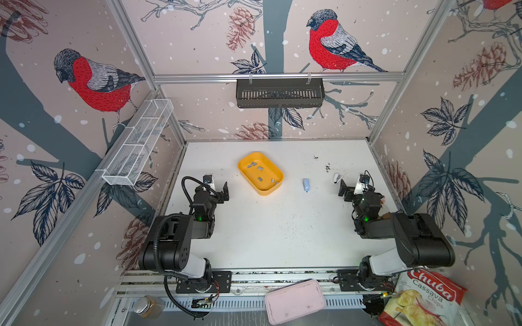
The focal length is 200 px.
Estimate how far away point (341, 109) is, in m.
1.122
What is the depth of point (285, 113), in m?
1.143
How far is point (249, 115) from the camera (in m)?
1.154
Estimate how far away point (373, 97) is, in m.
1.054
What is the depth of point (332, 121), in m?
1.189
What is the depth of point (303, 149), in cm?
120.6
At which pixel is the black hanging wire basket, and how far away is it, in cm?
(265, 93), 107.5 cm
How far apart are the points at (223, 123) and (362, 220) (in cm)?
88.4
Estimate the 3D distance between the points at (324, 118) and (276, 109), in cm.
29.0
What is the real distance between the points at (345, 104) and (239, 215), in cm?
81.5
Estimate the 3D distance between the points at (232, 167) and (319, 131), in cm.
58.0
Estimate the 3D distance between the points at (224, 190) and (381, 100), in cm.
94.5
